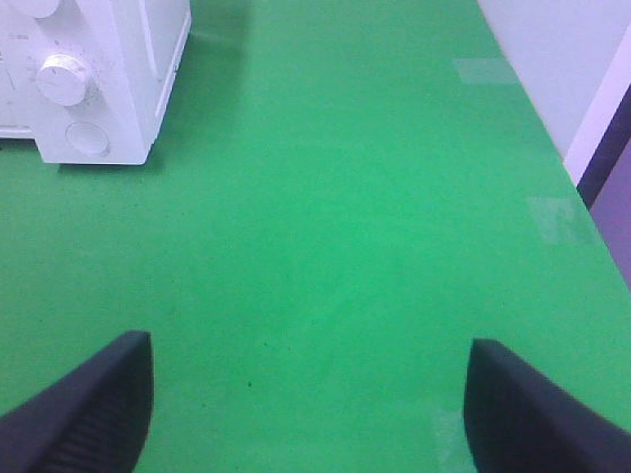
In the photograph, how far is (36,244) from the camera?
0.470 m

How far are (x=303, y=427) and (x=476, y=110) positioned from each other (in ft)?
1.324

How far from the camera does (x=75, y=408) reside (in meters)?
0.084

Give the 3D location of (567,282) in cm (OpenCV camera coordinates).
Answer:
(20.7, 3.8, 46.5)

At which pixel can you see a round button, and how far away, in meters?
[87, 139], 0.491 meters

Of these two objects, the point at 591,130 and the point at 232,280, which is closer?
the point at 232,280

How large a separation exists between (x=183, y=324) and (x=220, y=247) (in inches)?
3.07

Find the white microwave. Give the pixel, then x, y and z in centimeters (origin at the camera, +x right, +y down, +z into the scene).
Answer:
[126,81], at (-15.1, -12.4, 45.0)

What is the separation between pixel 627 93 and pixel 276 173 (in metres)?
0.331

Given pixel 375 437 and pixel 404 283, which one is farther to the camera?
pixel 404 283

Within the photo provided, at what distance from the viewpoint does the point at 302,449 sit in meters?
0.364

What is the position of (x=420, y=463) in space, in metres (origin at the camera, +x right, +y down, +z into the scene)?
(0.067, 0.144, 0.362)

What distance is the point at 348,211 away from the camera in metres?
0.508

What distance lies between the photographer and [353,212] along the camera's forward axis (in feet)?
1.664

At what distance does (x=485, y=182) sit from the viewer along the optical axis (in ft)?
1.775

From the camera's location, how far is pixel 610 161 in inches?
22.84

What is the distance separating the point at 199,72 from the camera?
64.4cm

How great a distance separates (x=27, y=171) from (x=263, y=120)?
0.230m

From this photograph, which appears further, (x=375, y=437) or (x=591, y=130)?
(x=591, y=130)
